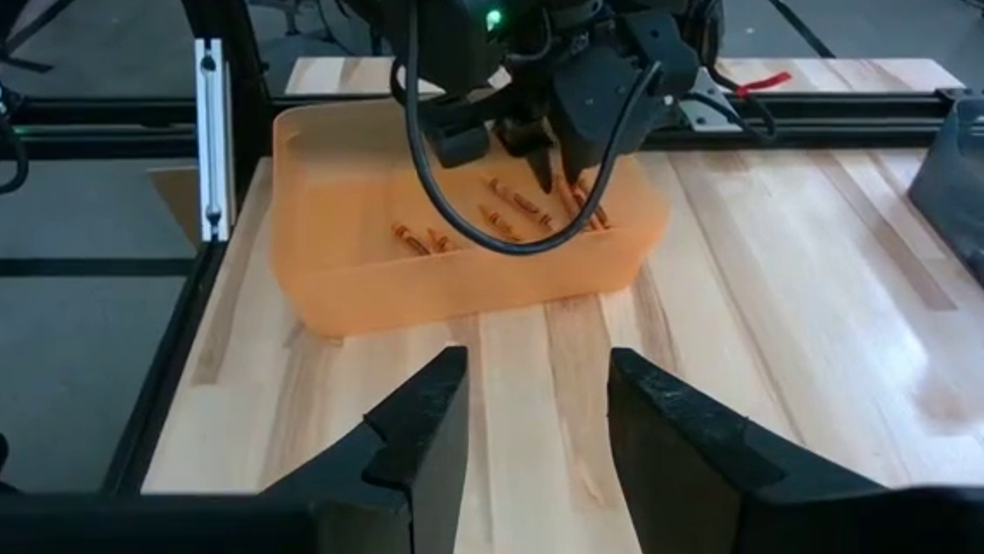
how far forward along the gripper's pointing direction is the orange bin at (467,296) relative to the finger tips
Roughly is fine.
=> approx. 10 inches
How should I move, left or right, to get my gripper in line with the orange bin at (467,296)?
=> left
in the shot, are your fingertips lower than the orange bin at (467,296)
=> yes
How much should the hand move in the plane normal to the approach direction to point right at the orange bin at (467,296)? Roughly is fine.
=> left by 1 inch / down by 3 inches
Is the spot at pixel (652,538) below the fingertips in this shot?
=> yes
